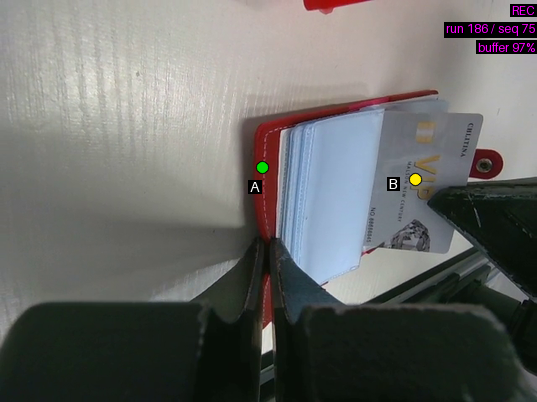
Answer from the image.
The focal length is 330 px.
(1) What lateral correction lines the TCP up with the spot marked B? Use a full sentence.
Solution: The arm's lateral step to align the jaws with the spot marked B is 80 mm right.
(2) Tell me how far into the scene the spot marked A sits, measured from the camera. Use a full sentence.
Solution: The depth of the spot marked A is 127 mm.
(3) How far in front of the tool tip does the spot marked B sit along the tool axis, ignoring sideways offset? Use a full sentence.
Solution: To be level with the spot marked B, the gripper must still advance 43 mm.
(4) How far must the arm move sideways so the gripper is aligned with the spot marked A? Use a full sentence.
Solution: The left-right offset of the spot marked A with respect to the end effector is 2 mm left.
